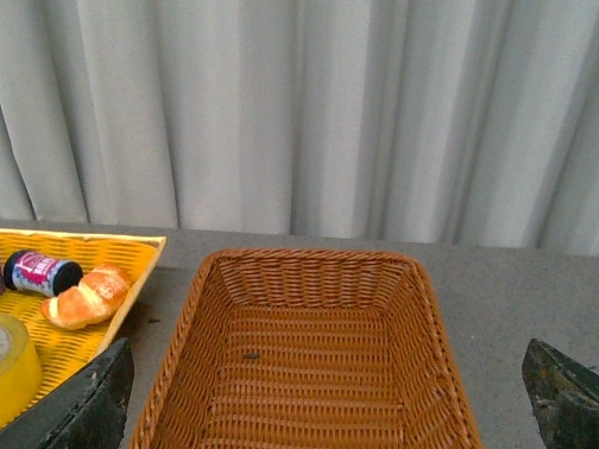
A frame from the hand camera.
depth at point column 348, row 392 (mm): 426
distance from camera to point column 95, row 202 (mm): 719
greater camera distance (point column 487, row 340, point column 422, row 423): point column 487, row 340
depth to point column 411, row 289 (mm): 495
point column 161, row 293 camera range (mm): 572
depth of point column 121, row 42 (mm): 574
